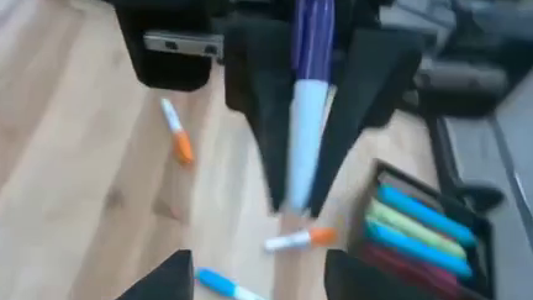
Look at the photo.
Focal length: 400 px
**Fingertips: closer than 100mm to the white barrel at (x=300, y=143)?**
yes

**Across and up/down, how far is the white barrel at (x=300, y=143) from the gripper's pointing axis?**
18mm to the right, 22mm up

